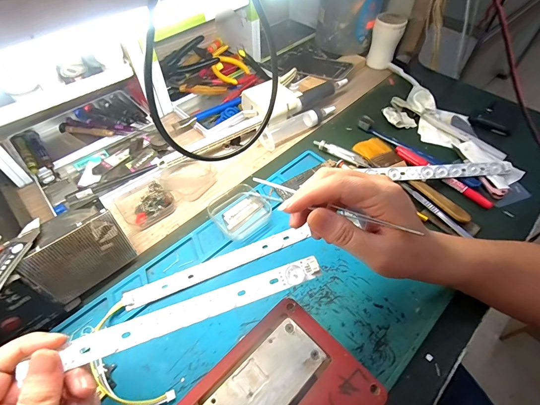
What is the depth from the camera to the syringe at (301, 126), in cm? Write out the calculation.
Edge pixels: (263, 146), (333, 105)
Actual size parallel to the image plane ≈ 12.6 cm
Size in the image = √((333 - 263)² + (146 - 105)²) = 81 px
Focal length ≈ 300 px
Distance from the camera = focal length × actual size / size in the image = 300 × 12.6 / 81 = 46.7 cm
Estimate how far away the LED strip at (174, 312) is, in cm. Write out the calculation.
Edge pixels: (61, 358), (319, 264)
Actual size parallel to the image plane ≈ 20.8 cm
Size in the image = √((319 - 61)² + (358 - 264)²) = 275 px
Distance from the camera = focal length × actual size / size in the image = 300 × 20.8 / 275 = 22.7 cm
